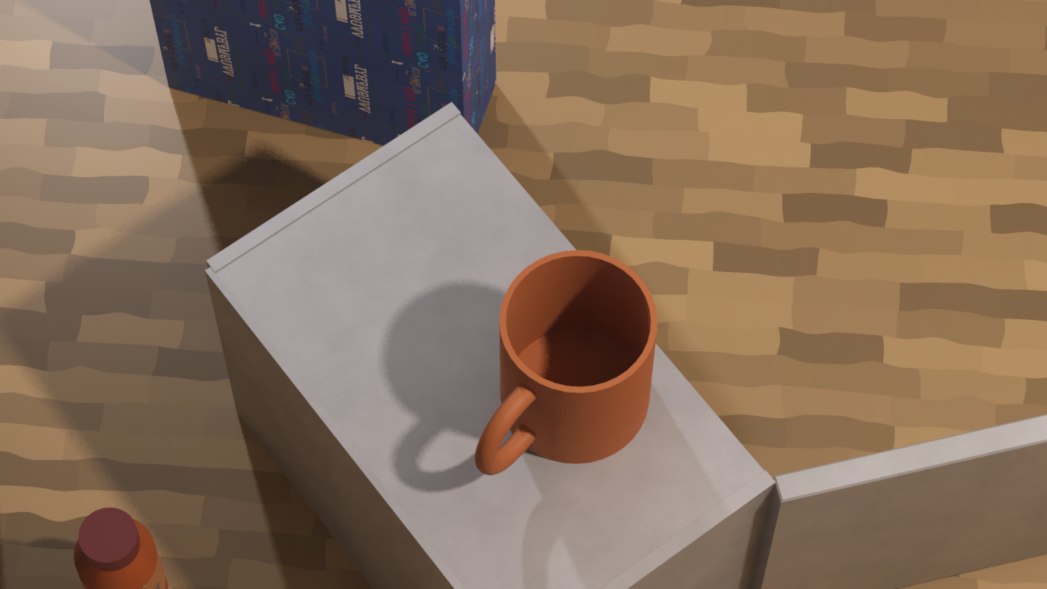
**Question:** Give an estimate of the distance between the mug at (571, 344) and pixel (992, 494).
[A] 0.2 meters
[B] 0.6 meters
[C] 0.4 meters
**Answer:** A

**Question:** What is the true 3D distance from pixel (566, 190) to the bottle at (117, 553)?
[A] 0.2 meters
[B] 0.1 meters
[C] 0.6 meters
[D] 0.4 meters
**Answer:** D

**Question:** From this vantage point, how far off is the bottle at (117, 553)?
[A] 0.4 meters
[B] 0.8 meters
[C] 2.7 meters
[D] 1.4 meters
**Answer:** D

